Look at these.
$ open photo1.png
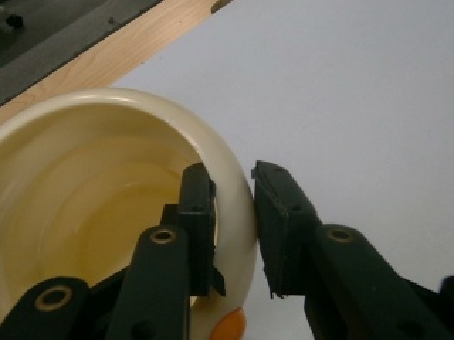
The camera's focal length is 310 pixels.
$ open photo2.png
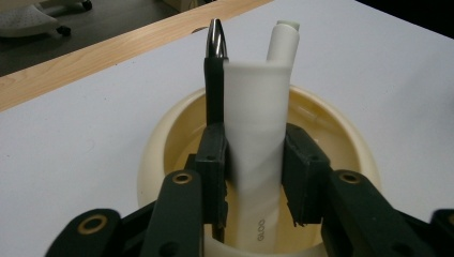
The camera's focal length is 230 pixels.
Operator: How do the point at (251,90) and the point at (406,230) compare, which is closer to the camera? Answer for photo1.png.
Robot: Between the point at (251,90) and the point at (406,230), the one that comes first in depth is the point at (406,230).
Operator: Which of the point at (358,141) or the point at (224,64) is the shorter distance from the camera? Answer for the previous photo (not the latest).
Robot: In the depth comparison of the point at (358,141) and the point at (224,64), the closer one is the point at (358,141).
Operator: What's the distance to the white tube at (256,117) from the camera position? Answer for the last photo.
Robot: The z-distance from the camera to the white tube at (256,117) is 8.4 cm.
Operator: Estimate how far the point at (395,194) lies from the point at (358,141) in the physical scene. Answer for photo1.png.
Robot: The point at (395,194) lies at a distance from the point at (358,141) of about 5.2 cm.
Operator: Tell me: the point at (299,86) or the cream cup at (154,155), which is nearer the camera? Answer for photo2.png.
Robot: Between the point at (299,86) and the cream cup at (154,155), the one closer to the camera is the cream cup at (154,155).
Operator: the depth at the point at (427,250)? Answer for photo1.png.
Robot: The point at (427,250) lies at roughly 21.9 cm from the camera.
